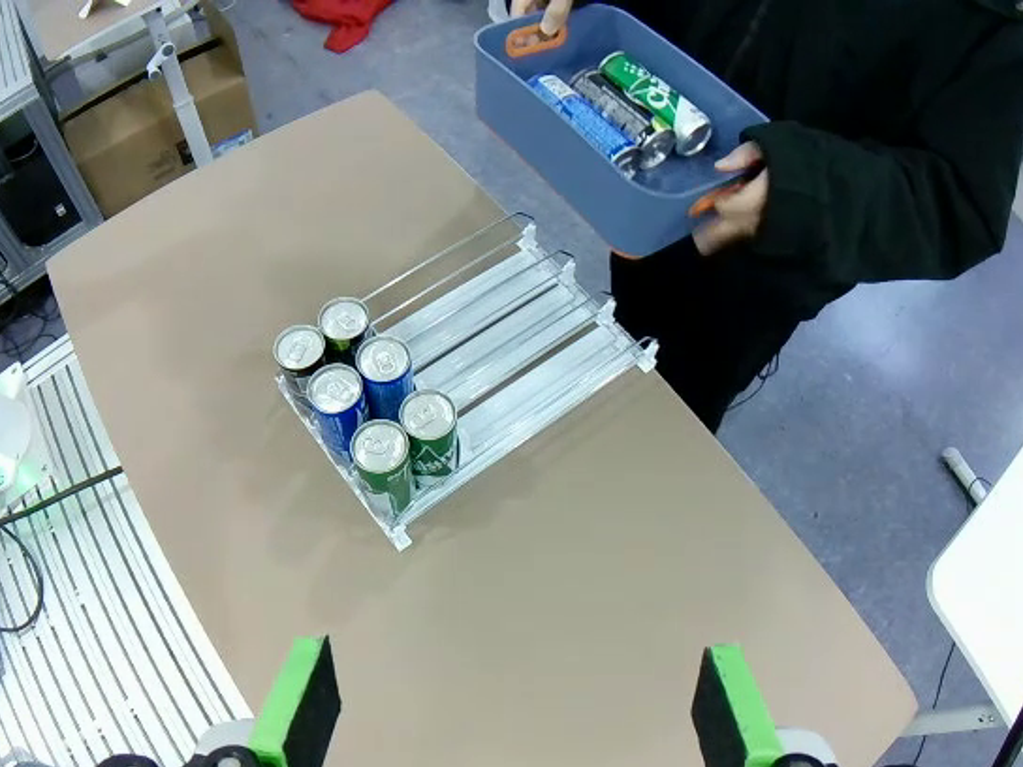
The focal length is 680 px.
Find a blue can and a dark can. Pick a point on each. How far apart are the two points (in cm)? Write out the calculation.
Blue can: at (335, 390), depth: about 60.5 cm
Dark can: at (343, 318), depth: about 65.6 cm
Gap across the image: about 7.9 cm
Depth gap = 65.6 - 60.5 = 5.1 cm
Total distance = sqrt(gap across the image^2 + depth gap^2) = sqrt(7.9^2 + 5.1^2) = 9.4 cm
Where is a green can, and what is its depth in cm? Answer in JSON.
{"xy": [623, 70], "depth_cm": 60.7}
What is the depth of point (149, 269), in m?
0.820
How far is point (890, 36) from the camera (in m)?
0.477
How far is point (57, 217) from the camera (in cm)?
163.1
